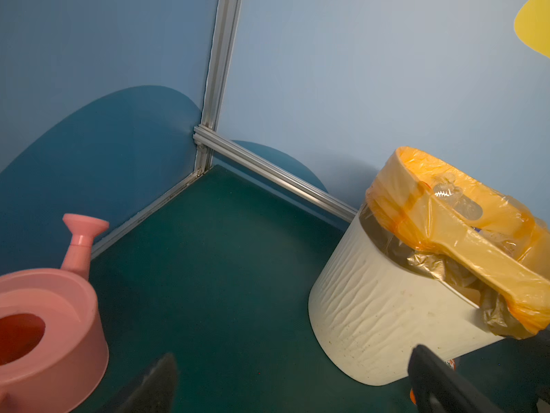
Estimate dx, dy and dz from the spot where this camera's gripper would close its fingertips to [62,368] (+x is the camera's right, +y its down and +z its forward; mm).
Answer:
(-179, 65, 100)

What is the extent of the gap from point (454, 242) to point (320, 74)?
41.9cm

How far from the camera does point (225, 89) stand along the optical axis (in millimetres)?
574

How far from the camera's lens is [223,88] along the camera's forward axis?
1.866ft

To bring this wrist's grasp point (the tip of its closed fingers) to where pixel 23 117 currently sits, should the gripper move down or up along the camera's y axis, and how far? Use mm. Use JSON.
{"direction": "up", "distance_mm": 145}

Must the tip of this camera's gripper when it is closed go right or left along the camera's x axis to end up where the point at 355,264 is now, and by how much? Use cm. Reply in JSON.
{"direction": "right", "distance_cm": 10.4}

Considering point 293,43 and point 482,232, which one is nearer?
point 482,232

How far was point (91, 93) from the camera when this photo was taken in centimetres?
32.2

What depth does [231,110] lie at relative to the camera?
596 mm

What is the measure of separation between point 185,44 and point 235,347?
488 mm

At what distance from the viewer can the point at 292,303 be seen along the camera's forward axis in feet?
1.38

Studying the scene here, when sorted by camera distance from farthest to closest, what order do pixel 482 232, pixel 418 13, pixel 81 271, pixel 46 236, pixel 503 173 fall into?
1. pixel 503 173
2. pixel 418 13
3. pixel 482 232
4. pixel 46 236
5. pixel 81 271

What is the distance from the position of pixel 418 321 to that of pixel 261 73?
52.2cm

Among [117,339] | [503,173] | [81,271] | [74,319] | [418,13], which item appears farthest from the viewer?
[503,173]

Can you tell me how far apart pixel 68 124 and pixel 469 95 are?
648mm

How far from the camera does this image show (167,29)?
0.40m

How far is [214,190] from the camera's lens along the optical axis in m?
0.57

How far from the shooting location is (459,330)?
224mm

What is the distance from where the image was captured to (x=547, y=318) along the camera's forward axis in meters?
0.18

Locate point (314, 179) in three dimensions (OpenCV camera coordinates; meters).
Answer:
(0.105, -0.062, 0.618)

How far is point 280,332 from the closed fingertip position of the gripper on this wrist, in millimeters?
317

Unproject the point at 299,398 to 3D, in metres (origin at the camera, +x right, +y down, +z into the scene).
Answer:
(0.036, 0.259, 0.311)

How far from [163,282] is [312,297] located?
25.2 cm

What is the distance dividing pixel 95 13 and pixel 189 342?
1.284 ft

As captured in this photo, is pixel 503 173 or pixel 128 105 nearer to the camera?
pixel 128 105

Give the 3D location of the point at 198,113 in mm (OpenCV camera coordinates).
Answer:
(-178, -202, 578)

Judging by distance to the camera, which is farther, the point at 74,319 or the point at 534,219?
the point at 534,219
